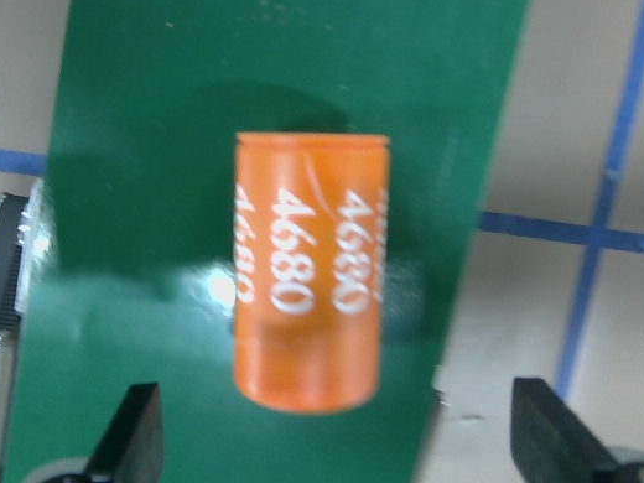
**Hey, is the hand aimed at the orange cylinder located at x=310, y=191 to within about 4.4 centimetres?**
no

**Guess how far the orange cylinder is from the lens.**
16 centimetres

